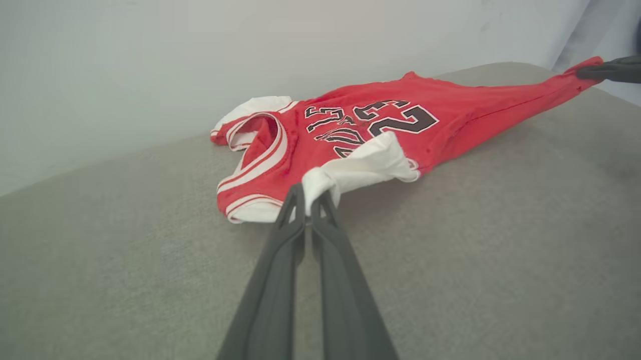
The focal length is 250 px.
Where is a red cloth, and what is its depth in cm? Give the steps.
Pixel: (500, 107)
Endpoints: (239, 164), (584, 79)
Size in the image = sqrt((584 - 239)**2 + (164 - 79)**2) = 355 px
Real size ~ 39.6 cm
Distance from the camera = focal length * real size / size in the image = 250 * 39.6 / 355 = 27.9 cm
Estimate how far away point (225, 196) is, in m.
0.241
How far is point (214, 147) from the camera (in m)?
0.349
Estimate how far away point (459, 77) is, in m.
0.501
